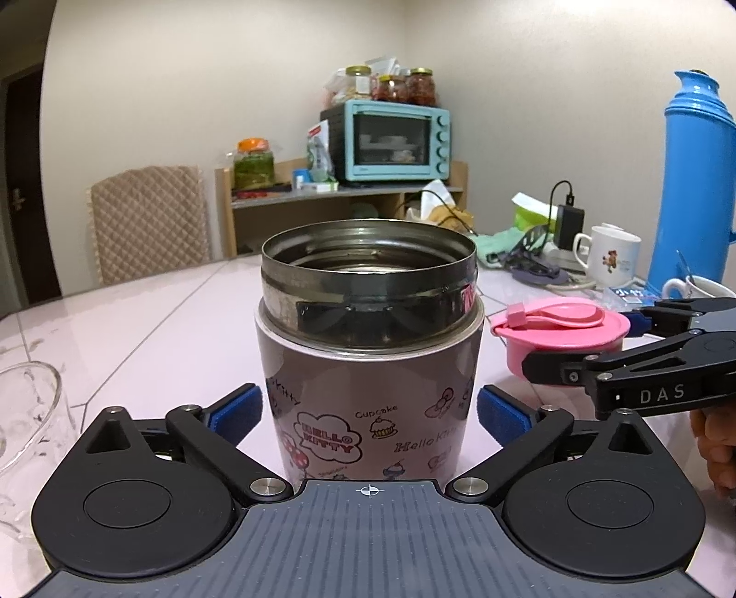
How far off is point (326, 24) from whoever took this picture? A rough figure will do. About 108 centimetres
How far is point (339, 359) to point (359, 174)? A rough figure will do. About 112 centimetres
Could you check if point (191, 332) is closer to the camera than 20 centimetres? Yes or no? No
how far away is point (326, 24) from point (485, 277)
A rough figure will do. About 133 centimetres
Which object lies further away from the lens, point (359, 174) or point (641, 165)? Point (359, 174)
Which of point (485, 277) and point (442, 61) is the camera farther from? Point (442, 61)
Find out if point (339, 359) is farther than 20 centimetres from the camera
Yes or no? No
What distance is there between point (442, 61) and point (641, 165)? A rough figure will do. About 90 centimetres
